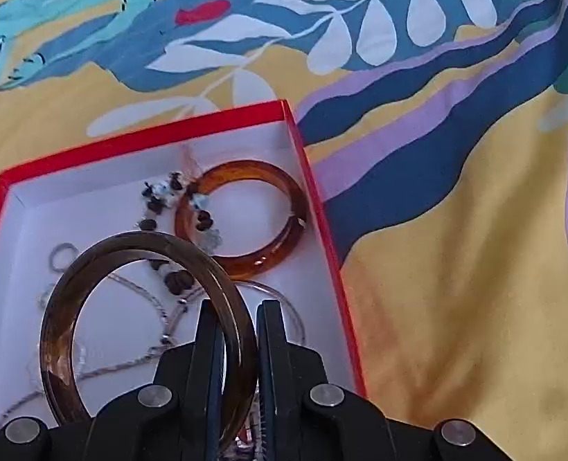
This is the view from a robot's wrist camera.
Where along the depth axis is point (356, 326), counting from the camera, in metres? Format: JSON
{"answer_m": 0.197}

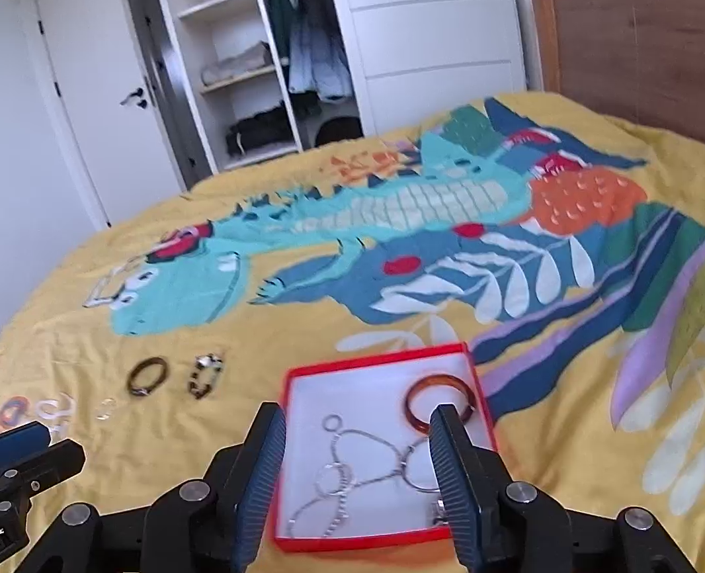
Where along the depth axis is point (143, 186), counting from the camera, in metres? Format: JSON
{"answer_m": 2.008}

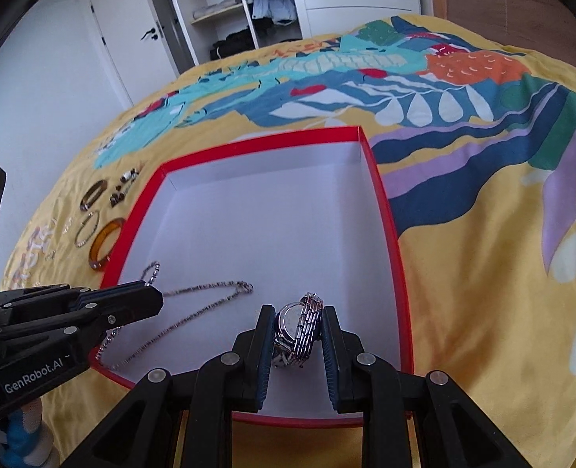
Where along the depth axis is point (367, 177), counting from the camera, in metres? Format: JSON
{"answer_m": 0.174}

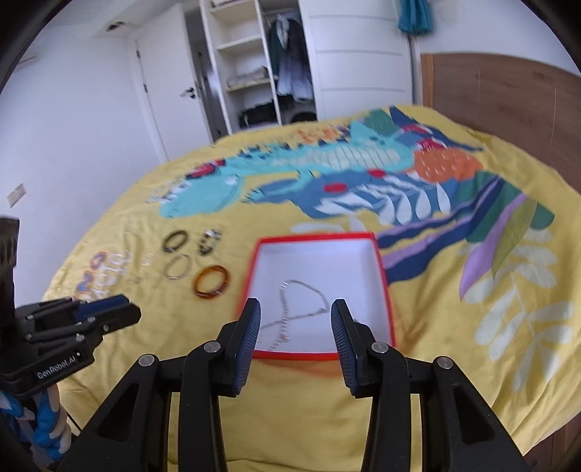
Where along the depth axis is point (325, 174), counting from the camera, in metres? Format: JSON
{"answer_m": 0.622}

